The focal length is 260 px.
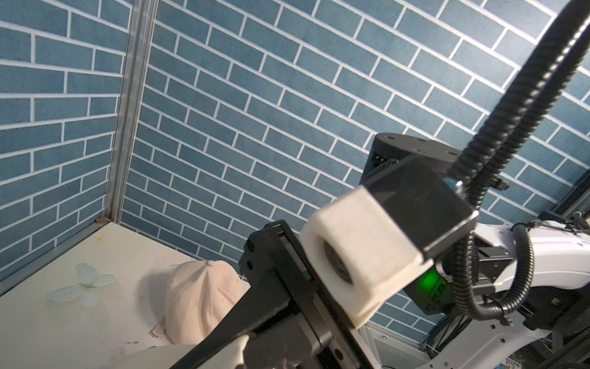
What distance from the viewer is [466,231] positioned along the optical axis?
8.8 cm

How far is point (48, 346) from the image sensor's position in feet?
1.065

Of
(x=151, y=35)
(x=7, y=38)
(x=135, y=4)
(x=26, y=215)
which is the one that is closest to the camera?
(x=7, y=38)

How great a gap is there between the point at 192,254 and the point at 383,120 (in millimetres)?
604

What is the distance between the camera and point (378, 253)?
79 mm

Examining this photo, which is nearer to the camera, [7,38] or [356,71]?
[7,38]

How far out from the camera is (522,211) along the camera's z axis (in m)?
0.698

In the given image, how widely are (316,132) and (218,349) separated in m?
0.561

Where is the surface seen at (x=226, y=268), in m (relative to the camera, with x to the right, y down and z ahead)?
(-0.147, 0.169, 0.518)

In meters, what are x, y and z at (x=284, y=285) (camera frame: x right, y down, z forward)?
(-0.007, 0.053, 0.138)

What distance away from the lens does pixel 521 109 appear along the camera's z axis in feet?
0.336

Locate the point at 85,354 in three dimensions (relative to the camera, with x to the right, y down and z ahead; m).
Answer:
(-0.332, 0.250, 0.341)

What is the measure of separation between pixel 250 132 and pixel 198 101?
0.138 meters

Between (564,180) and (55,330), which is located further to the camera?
(564,180)

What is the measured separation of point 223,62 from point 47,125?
355 millimetres

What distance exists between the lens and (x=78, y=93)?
0.452 m

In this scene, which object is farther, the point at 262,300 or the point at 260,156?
the point at 260,156

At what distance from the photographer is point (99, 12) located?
451 millimetres

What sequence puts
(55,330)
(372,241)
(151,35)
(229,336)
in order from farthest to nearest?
(151,35) > (55,330) > (229,336) > (372,241)

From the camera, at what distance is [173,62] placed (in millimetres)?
590

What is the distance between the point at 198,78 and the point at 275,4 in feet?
0.700

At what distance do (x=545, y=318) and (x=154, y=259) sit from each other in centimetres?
69.2

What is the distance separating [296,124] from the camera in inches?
24.83
